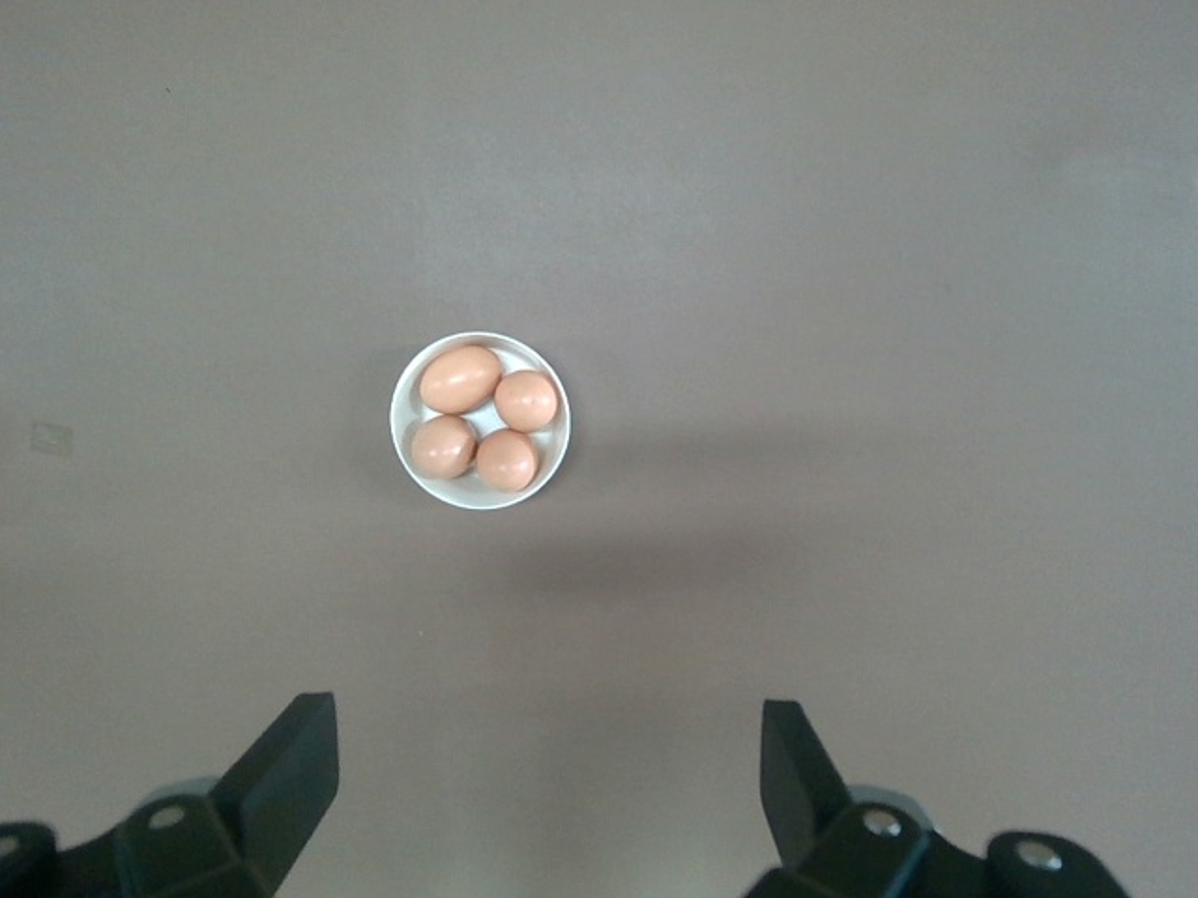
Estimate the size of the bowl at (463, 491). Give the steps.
Physical size ≈ 12.1 cm
Endpoints: (416, 356), (544, 485)
Apparent size = √((544 - 416)² + (485 - 356)²) = 182 px
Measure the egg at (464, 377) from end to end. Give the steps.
Physical size ≈ 5.8 cm
Endpoints: (421, 400), (498, 361)
Apparent size = √((498 - 421)² + (400 - 361)²) = 86 px
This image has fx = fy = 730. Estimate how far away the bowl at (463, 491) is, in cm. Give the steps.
Distance from the camera = focal length · physical size / apparent size = 730 · 12.1 / 182 = 48.5 cm
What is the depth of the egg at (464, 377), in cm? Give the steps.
Distance from the camera = focal length · physical size / apparent size = 730 · 5.8 / 86 = 49.2 cm
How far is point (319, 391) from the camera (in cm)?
52.1
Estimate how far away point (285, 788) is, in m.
0.125
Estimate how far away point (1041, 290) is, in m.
0.518
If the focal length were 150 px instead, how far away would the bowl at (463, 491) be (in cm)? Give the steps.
Distance from the camera = focal length · physical size / apparent size = 150 · 12.1 / 182 = 10.0 cm
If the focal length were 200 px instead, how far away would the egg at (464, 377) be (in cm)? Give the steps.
Distance from the camera = focal length · physical size / apparent size = 200 · 5.8 / 86 = 13.5 cm
